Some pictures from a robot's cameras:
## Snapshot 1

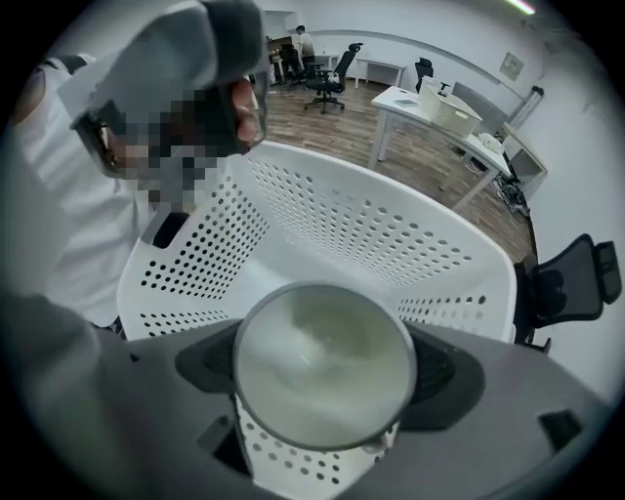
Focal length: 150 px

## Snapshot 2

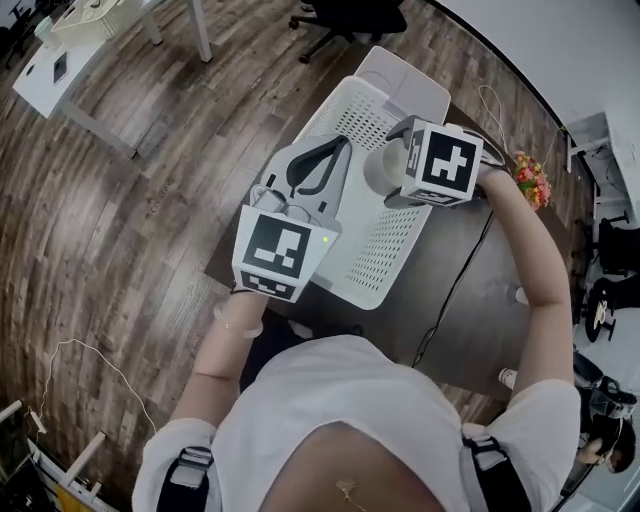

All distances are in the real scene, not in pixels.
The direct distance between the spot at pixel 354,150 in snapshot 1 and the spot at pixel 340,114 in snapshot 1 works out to 1.0 metres.
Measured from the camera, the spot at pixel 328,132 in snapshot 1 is 1.6 metres away.
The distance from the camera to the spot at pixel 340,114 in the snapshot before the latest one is 1.8 metres.
